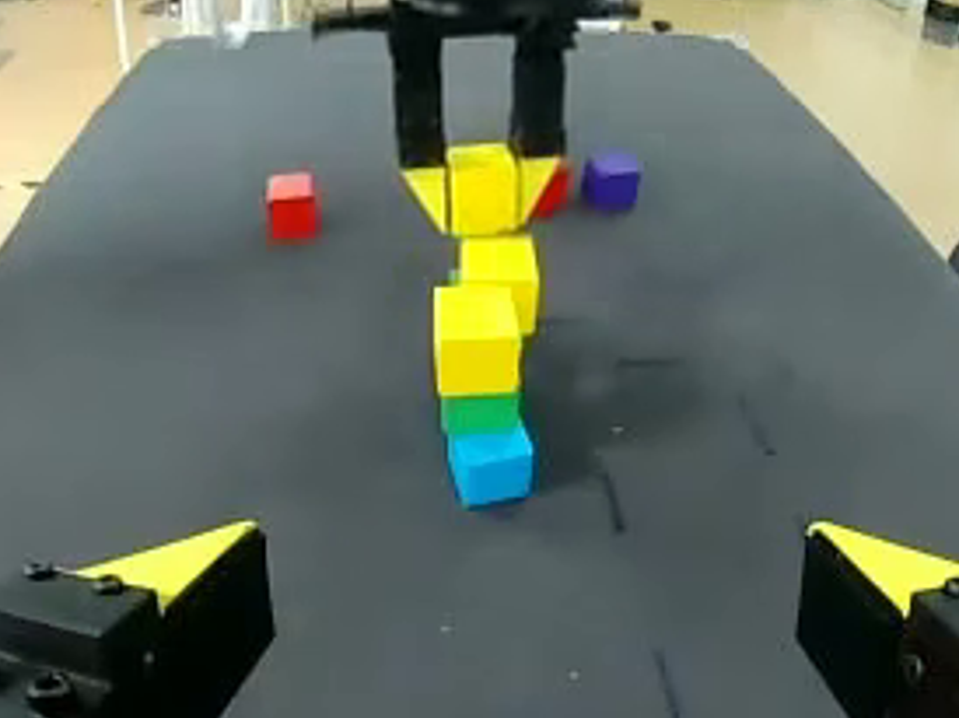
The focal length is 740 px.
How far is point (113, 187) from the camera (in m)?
0.478
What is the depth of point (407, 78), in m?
0.292
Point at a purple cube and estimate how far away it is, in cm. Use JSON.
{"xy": [614, 176], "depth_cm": 49.5}
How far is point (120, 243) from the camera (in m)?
0.426
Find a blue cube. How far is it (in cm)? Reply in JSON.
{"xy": [488, 460], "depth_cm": 29.2}
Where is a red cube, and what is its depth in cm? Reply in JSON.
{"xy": [295, 211], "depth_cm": 44.1}
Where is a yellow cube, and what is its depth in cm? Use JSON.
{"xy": [474, 316], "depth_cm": 27.1}
